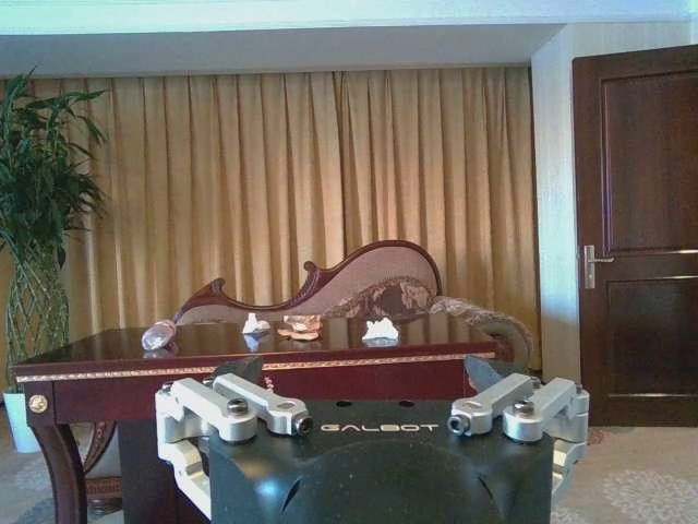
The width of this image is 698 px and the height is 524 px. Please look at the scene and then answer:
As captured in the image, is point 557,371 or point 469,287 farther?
point 469,287

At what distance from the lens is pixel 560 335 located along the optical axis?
261.1 cm

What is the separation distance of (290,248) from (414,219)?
3.151ft

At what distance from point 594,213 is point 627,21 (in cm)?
114.1

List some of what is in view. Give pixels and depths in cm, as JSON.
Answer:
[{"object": "bottle", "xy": [158, 335], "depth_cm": 112.8}]

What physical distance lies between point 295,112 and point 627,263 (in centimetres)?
235.4

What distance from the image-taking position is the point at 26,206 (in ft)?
7.677

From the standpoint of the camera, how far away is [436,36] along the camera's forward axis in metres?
2.546

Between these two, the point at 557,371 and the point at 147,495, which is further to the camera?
the point at 557,371

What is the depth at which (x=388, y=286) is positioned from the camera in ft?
7.891

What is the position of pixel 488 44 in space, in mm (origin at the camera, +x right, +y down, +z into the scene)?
(913, -1402, 2698)

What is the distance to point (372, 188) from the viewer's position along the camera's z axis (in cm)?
321.8

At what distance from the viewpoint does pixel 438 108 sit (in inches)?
126.59

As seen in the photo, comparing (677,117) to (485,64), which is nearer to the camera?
(677,117)

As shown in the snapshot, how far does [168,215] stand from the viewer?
311.9cm

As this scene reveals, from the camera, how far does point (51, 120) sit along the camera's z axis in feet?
7.991

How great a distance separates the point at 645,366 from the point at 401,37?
7.616ft

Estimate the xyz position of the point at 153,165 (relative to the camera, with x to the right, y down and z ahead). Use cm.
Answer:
(-139.6, -72.4, 310.0)
